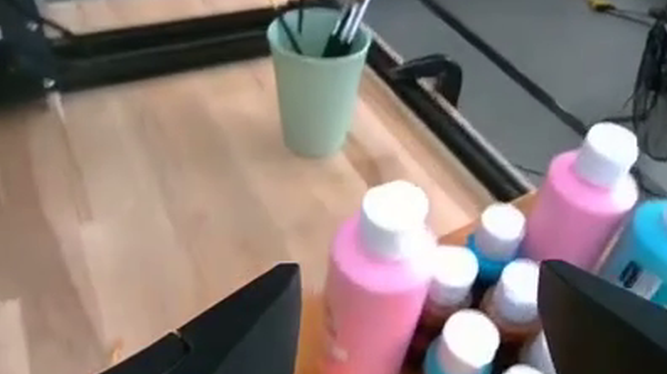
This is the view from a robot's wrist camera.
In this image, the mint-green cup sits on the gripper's left.
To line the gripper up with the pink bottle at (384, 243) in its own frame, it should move 0.8 cm left and 4.6 cm down.
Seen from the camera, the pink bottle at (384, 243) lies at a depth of 22.8 cm.
